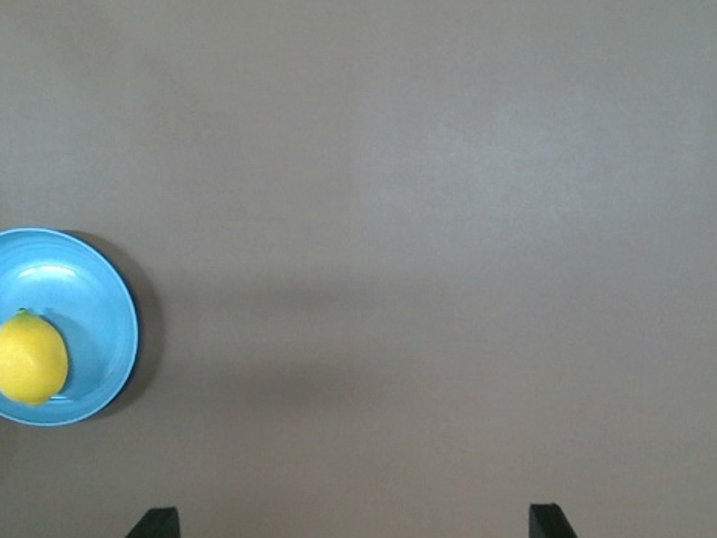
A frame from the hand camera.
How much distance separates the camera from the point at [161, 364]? Roughly 614 millimetres.
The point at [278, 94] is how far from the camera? The depth is 582 millimetres.
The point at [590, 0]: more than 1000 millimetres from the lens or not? No
